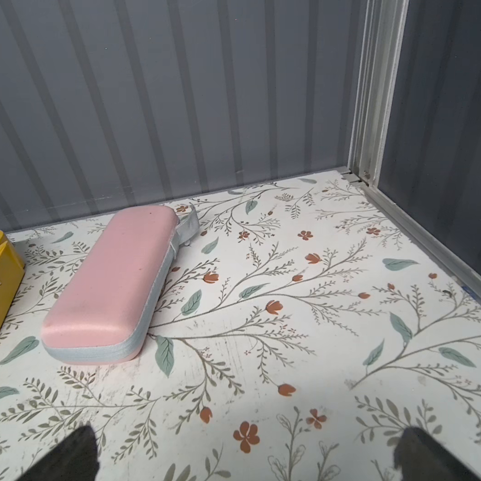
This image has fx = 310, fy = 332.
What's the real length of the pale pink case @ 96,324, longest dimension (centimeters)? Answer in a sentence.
It comes to about 17.1 centimetres.
